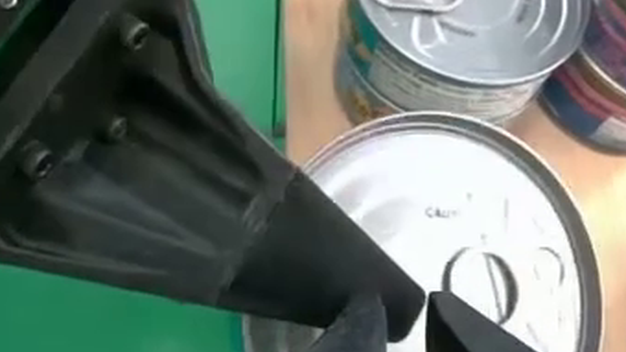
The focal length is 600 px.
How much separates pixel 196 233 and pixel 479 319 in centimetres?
5.8

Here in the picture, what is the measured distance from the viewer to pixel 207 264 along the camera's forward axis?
4.65 inches

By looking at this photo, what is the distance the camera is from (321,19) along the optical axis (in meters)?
0.274

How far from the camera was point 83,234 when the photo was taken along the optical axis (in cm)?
11.3

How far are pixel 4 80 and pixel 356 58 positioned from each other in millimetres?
131

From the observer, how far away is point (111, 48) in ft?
0.348

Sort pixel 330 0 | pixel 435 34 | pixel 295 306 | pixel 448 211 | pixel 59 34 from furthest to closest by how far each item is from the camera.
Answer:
pixel 330 0 → pixel 435 34 → pixel 448 211 → pixel 295 306 → pixel 59 34

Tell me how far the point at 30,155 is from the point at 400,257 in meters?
0.095

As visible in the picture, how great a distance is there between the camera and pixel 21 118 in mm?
99

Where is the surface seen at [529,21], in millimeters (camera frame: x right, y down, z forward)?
(75, -53, 207)

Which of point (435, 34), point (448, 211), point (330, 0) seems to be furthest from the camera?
point (330, 0)

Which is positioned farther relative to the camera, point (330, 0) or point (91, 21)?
point (330, 0)

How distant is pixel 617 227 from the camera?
24.3cm

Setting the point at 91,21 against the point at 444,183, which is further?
the point at 444,183

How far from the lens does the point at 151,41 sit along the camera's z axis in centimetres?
11.1

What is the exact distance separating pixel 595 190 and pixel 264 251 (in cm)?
18.2

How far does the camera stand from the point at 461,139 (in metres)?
0.178

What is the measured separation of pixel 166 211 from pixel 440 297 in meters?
0.056

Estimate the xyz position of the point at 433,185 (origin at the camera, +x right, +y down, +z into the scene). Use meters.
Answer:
(0.035, 0.003, 0.171)

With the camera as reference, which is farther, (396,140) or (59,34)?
(396,140)

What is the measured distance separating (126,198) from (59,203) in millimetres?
12

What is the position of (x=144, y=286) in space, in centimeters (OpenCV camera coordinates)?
(-3.2, 2.1, 11.5)

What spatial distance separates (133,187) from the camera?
0.393 ft
